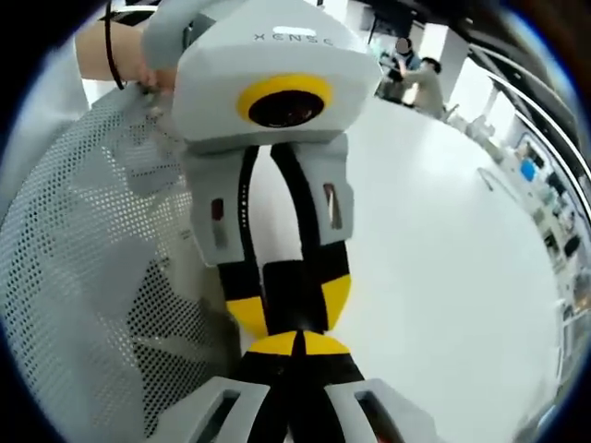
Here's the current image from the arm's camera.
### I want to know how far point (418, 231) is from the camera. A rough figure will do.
Estimated at 8 in.

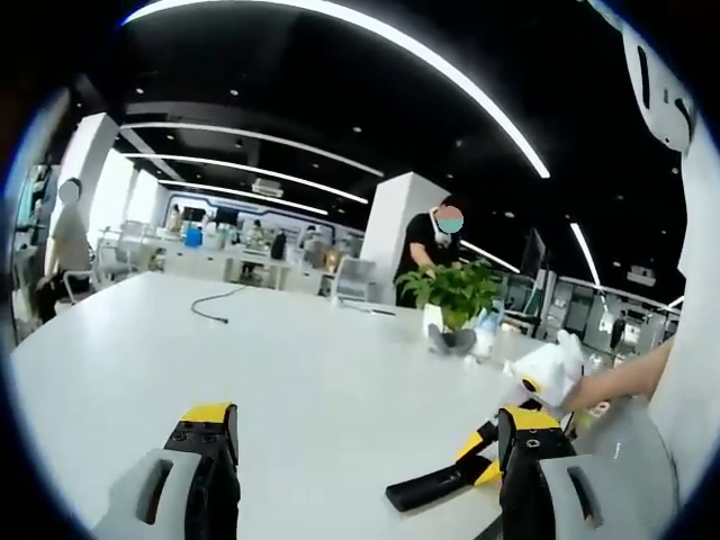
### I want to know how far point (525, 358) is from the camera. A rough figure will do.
Estimated at 9 in.

